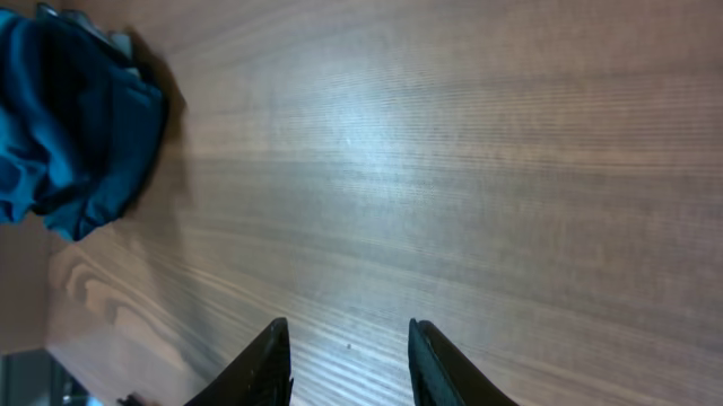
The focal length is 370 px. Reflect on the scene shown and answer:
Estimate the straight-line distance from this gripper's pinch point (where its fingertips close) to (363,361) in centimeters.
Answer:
22.2

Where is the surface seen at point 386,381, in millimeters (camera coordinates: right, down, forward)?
(22, 139, 282)

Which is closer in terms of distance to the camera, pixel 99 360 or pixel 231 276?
pixel 231 276

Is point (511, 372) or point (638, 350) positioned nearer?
point (638, 350)

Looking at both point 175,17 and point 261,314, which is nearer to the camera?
point 261,314

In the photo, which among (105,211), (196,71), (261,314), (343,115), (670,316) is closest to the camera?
(670,316)

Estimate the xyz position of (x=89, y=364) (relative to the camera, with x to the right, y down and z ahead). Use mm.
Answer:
(-460, 280, 622)

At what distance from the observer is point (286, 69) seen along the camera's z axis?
35.3cm

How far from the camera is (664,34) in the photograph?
0.190 meters

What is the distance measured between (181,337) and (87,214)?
0.214 m

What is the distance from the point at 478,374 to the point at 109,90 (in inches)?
20.42

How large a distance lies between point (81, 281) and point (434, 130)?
69.5cm

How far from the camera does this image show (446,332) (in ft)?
0.840

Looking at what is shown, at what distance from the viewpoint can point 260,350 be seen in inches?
2.86

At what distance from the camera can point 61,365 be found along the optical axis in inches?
27.72

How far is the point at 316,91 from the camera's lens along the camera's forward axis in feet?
1.083

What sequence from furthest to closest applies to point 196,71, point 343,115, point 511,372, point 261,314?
point 196,71 > point 261,314 > point 343,115 > point 511,372

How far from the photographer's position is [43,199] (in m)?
0.412

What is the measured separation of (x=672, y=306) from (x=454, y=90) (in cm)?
17.6

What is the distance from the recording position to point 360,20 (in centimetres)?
30.3

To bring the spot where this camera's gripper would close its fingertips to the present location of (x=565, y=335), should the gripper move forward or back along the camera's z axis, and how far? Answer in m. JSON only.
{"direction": "forward", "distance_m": 0.119}

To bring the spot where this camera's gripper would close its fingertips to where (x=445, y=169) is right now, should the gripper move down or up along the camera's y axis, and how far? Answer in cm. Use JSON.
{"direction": "up", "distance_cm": 5.8}

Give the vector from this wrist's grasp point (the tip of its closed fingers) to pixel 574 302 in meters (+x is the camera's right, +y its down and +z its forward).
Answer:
(0.126, 0.024, 0.117)

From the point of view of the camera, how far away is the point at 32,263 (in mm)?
737

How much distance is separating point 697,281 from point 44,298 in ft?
3.333

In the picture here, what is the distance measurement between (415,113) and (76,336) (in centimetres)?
74.7

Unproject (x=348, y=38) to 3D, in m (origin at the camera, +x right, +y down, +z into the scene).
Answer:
(-0.008, -0.139, 0.311)
